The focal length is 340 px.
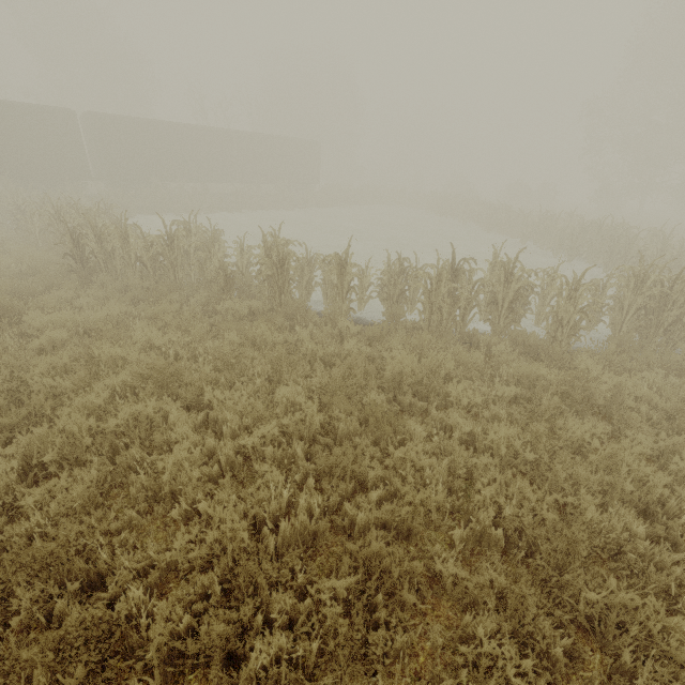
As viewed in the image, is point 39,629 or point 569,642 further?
point 39,629

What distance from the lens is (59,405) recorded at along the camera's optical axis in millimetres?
4785

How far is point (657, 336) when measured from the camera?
7.13 m

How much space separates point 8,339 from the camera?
539 centimetres

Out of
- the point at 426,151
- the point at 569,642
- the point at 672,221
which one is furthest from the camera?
the point at 426,151

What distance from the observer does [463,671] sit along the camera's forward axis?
2.29 meters

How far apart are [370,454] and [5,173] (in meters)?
25.1

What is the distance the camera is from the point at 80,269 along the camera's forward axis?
8.97 metres

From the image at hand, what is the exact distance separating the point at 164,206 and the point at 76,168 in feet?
16.2

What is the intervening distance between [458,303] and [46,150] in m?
25.3

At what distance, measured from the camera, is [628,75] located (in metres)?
31.7

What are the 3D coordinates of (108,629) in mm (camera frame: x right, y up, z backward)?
(-1682, -2067, -2463)

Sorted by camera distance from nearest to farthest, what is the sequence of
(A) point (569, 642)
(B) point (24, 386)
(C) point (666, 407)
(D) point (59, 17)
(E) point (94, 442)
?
(A) point (569, 642) → (E) point (94, 442) → (B) point (24, 386) → (C) point (666, 407) → (D) point (59, 17)

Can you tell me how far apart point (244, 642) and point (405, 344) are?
4.77 metres

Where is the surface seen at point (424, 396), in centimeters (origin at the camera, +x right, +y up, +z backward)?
(129, -85, -538)

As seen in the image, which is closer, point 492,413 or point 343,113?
point 492,413

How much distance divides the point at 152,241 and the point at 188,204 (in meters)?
17.8

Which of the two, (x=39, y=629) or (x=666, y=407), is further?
(x=666, y=407)

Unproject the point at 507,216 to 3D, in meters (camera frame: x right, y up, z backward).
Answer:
(10.37, 7.89, -21.48)
